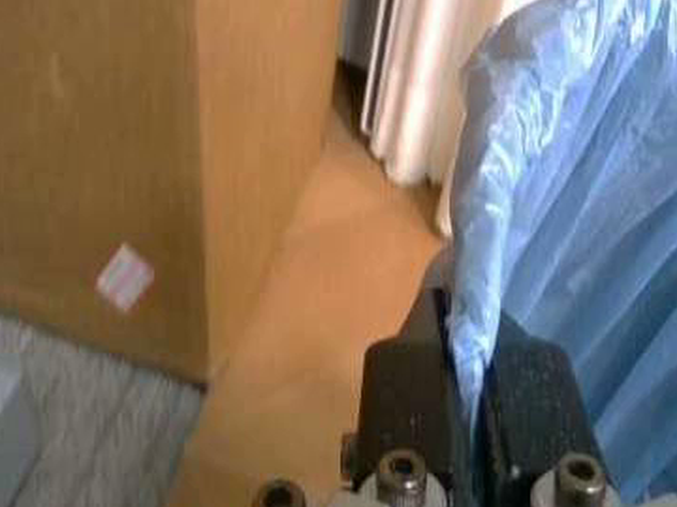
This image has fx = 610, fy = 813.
Looking at this photo, what's the depth of pixel [410, 113]? (Unit: cm) Digits only.
Answer:
68.4
pixel [102, 91] vs pixel [59, 395], which is further away
Answer:
pixel [59, 395]
Work out how far pixel [162, 149] is from pixel [102, 91]. (Unit: cm) Digits only.
Answer:
4.5
Distance from camera: which is greater, pixel [228, 429] or pixel [134, 98]?
Answer:
pixel [228, 429]
Pixel [162, 149] or pixel [525, 423]: which one is nearer the camera?
Answer:
pixel [525, 423]
Work out how far pixel [525, 423] is from pixel [228, 429]. (Unit: cm) Digits only.
Answer:
44.8
